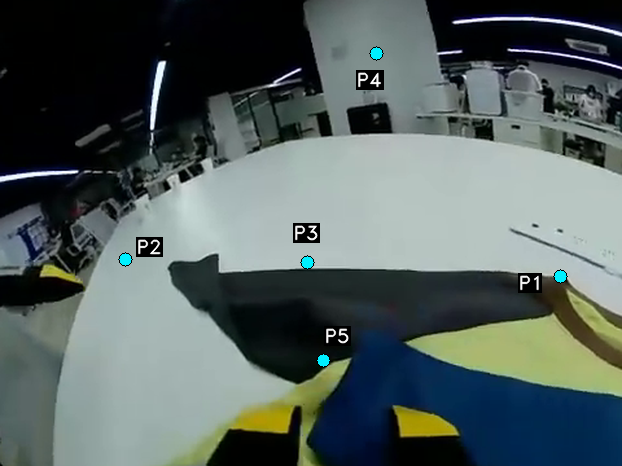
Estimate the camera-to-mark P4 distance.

2272 millimetres

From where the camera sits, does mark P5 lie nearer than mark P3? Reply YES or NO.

YES

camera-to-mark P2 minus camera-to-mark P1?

366 millimetres

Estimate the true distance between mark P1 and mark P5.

212 millimetres

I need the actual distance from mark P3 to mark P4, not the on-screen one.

2790 millimetres

